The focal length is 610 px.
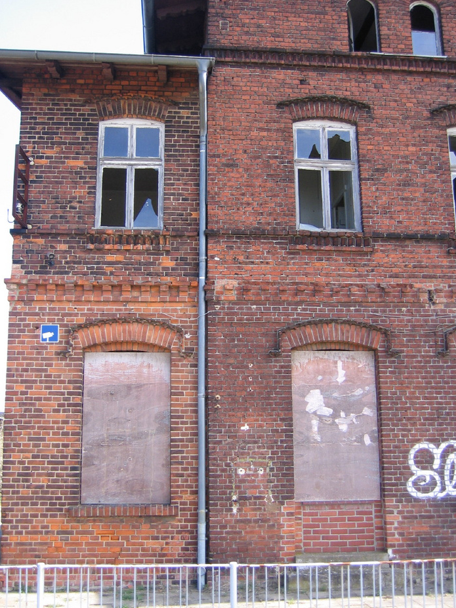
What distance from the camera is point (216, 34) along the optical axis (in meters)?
9.65

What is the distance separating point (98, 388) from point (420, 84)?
274 inches

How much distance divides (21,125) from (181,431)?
519 centimetres

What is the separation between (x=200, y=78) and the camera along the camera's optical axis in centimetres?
907

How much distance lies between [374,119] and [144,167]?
370cm

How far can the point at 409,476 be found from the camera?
8.52m

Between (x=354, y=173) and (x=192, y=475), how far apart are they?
522 centimetres

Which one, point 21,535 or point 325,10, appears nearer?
point 21,535

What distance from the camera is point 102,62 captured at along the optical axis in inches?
356

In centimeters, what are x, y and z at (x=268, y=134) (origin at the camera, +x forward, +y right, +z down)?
(939, 62, -261)

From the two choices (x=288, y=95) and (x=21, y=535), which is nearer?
(x=21, y=535)

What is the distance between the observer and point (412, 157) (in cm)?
951

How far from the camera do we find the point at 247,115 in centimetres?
941

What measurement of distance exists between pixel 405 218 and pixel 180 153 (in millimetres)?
3601

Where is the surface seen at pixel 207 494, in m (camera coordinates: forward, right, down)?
(8.32, -0.29, 2.64)

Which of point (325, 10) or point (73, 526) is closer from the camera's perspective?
point (73, 526)

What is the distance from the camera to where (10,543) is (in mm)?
8046

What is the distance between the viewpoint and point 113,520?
8157 mm

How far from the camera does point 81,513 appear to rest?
811cm

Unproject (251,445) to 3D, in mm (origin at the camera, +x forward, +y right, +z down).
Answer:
(8424, 330, 1980)

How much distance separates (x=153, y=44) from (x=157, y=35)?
0.21 m
